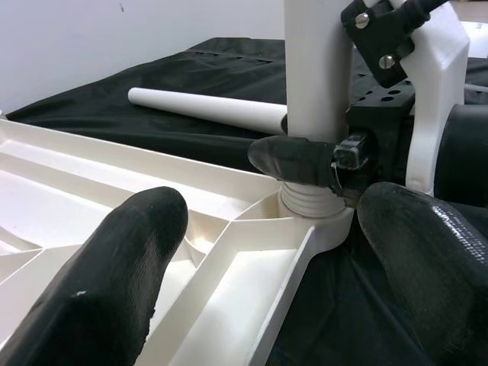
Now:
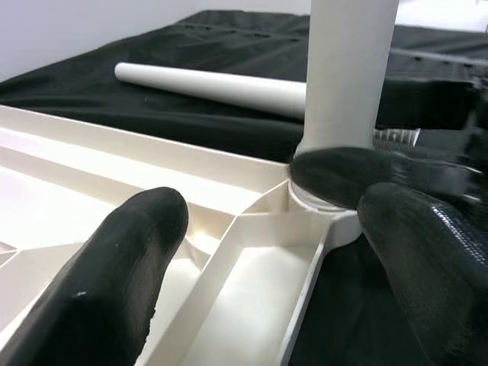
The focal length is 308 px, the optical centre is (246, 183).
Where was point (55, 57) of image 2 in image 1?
[77, 81]
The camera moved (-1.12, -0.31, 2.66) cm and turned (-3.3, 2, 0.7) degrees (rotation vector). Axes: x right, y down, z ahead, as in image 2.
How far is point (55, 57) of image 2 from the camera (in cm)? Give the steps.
In image 1: (77, 81)
Lens distortion: small
Without the rotation = (77, 81) rotated by (3.3, -2, -0.7) degrees = (58, 61)
Disparity in y = 61 − 57 = 4 px, too small to triangulate
Depth ≈ 47.3 cm
